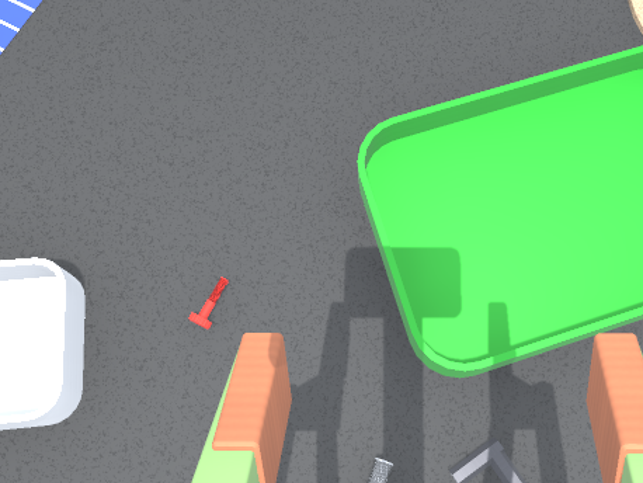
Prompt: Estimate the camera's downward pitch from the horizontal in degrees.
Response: 74

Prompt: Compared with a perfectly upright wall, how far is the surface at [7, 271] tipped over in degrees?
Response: 2

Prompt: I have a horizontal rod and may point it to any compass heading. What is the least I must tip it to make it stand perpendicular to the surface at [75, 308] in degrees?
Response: 0

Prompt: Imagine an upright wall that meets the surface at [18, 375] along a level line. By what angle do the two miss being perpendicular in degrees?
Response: 0

